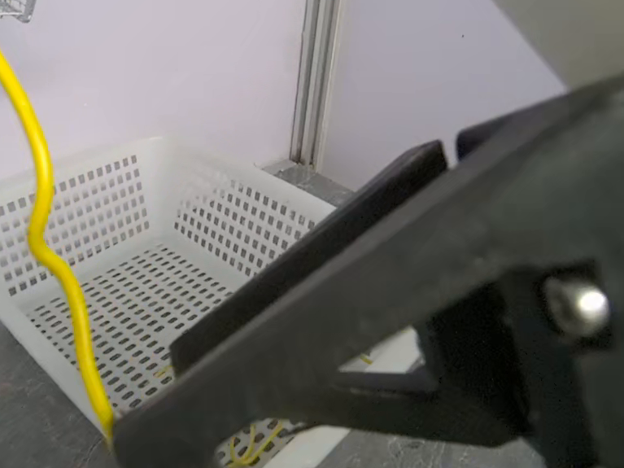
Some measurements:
(1) which one is more distant the spot at pixel <220, 212> or the spot at pixel <434, 277>
Solution: The spot at pixel <220, 212> is more distant.
(2) The spot at pixel <422, 107> from the spot at pixel <613, 345>, distance?
Solution: About 65.1 centimetres apart.
(3) How far from the camera would you say the spot at pixel <518, 192> is?
Solution: 6.7 centimetres, roughly.
(4) Next: the spot at pixel <422, 107> or the spot at pixel <279, 356>, which is closer to the camera?
Solution: It's the spot at pixel <279, 356>.
(5) Is the spot at pixel <304, 60> or the spot at pixel <613, 345> the nearer one?
Solution: Should be the spot at pixel <613, 345>.
(6) What's the length of the vector from the spot at pixel <220, 212> to the spot at pixel <279, 356>?
Solution: About 46.9 centimetres, straight-line.
